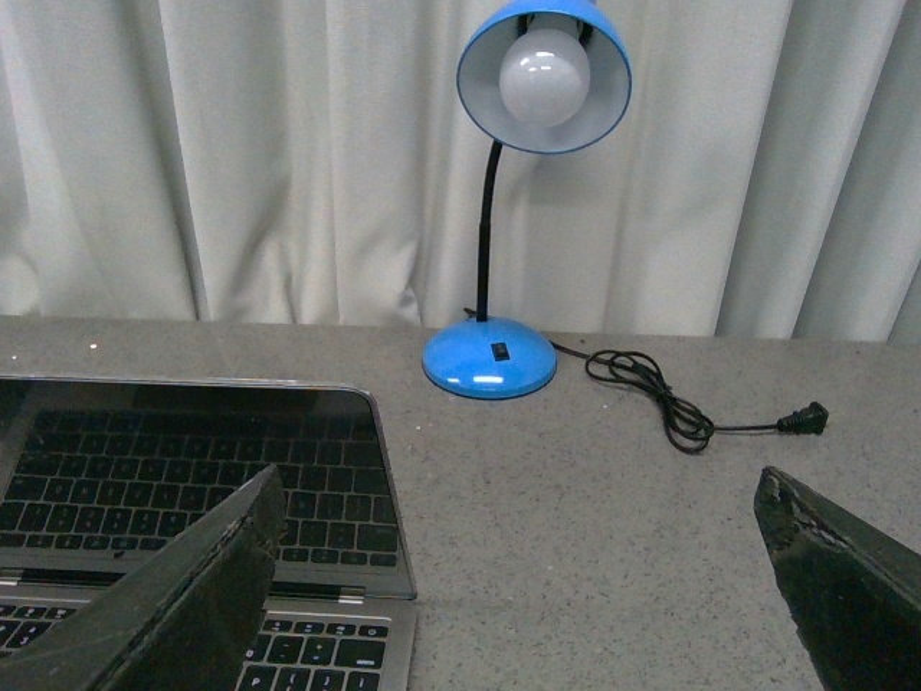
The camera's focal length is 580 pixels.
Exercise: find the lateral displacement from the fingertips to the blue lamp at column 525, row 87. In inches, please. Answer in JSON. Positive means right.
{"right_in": 1.3}
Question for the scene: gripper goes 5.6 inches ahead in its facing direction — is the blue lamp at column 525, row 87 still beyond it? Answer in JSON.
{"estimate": true}
